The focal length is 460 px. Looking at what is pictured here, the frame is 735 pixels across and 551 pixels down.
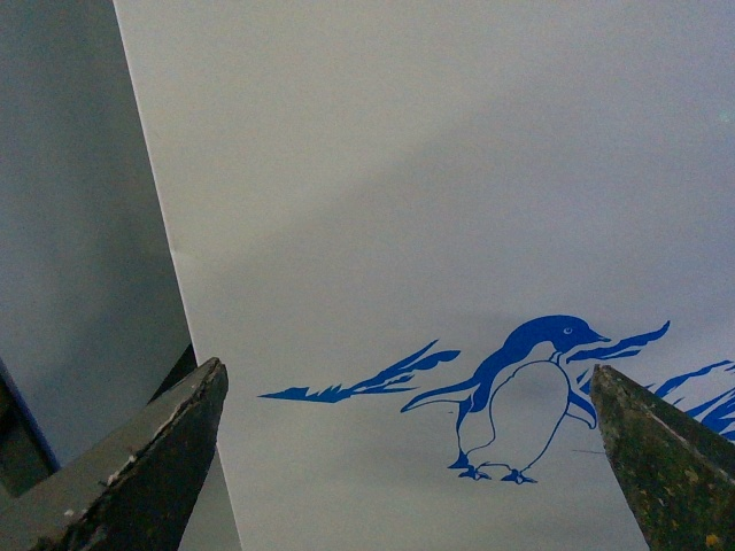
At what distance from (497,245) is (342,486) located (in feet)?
0.625

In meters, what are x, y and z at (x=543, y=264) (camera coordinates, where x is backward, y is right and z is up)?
(-0.208, 0.080, 0.008)

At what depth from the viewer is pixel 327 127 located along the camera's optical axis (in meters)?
0.185

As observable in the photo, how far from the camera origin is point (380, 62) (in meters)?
0.172

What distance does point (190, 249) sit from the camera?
0.714 ft

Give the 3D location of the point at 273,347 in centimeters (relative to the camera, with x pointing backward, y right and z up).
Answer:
(-24.3, -4.9, -3.4)

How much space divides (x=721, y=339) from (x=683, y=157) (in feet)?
0.322

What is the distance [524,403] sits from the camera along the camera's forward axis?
0.246 m

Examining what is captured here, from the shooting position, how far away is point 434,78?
173 millimetres

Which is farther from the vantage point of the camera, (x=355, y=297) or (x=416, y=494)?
(x=416, y=494)

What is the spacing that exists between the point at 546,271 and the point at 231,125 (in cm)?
15.1

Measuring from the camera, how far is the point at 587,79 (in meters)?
0.170

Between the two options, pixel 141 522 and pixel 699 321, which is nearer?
pixel 141 522

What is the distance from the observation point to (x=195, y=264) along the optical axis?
221mm

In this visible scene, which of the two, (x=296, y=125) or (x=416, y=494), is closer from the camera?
(x=296, y=125)

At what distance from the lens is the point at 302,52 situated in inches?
6.76

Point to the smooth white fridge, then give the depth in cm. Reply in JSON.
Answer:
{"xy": [403, 171], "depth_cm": 19.1}

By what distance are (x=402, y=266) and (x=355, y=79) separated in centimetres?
8.3
